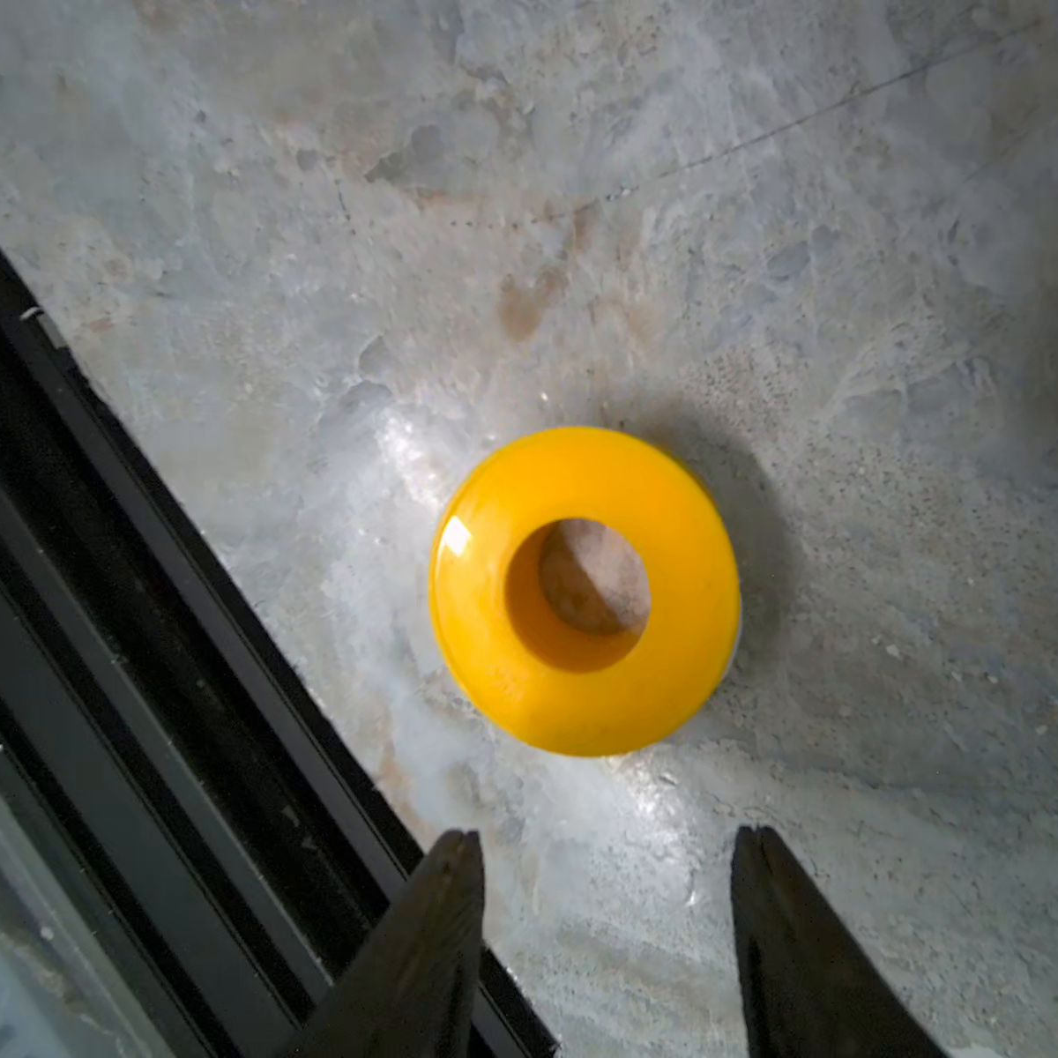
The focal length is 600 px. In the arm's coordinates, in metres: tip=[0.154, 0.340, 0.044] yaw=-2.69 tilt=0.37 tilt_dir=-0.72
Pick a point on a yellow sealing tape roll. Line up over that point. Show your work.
Yellow sealing tape roll: at (586, 696)
Where the gripper would land: (624, 740)
Offset right in the picture ≈ -0.004 m
Offset up in the picture ≈ 0.019 m
Picture right, in the arm's axes = (cos(yaw), sin(yaw)) = (cos(-2.69), sin(-2.69)) = (-0.900, -0.436)
Picture up, in the arm's axes = (-sin(yaw), cos(yaw)) = (0.436, -0.900)
Move = offset right × picture right + offset up × picture up = -0.004 × (-0.900, -0.436) + 0.019 × (0.436, -0.900) = (0.012, -0.015) m
New position = tip + move = (0.154, 0.340) + (0.012, -0.015) = (0.166, 0.325) m
Length of the move = √(0.012² + (-0.015)²) = 0.019 m
Already lined up (within 0.02 m)? 0.019 < 0.02, so yes
